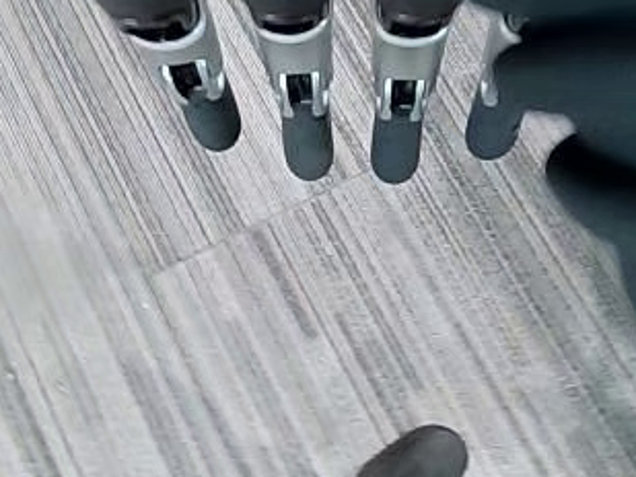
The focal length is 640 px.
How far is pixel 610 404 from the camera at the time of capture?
1.861 feet

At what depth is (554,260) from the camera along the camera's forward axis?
0.60 m

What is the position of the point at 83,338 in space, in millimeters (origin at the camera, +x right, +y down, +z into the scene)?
(-214, 92, 609)

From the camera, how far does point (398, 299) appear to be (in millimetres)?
596

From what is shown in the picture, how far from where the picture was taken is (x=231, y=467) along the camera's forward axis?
1.892 ft

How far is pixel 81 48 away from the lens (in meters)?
0.68

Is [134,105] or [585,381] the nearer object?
[585,381]

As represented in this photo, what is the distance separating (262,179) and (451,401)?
0.907ft

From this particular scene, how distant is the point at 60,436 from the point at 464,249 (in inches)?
15.84

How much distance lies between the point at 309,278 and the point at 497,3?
1.777 feet

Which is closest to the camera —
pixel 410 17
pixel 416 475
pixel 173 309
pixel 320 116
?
pixel 410 17

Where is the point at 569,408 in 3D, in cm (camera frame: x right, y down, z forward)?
(22.9, 15.4, 56.7)

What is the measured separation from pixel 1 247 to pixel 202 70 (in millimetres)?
559

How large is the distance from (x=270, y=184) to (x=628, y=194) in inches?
22.68

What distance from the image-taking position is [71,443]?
587 mm

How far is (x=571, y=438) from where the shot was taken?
0.56 metres

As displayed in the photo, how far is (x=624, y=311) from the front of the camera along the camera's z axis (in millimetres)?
588

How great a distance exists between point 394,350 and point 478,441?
109 mm

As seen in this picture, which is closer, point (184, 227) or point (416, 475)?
point (416, 475)

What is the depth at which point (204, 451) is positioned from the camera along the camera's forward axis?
22.86 inches

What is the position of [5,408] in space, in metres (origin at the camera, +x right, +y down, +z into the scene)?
(-0.277, 0.152, 0.596)

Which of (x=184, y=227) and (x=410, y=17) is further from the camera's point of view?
(x=184, y=227)

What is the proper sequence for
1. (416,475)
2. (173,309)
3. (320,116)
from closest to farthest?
(320,116)
(416,475)
(173,309)
